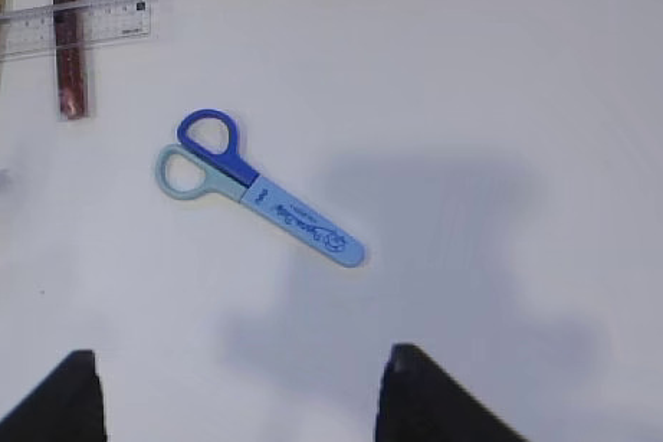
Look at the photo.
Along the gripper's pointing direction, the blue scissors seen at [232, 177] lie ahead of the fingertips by 24.6 cm.
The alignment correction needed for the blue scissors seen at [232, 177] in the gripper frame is 0.2 cm to the right and 6.0 cm down.
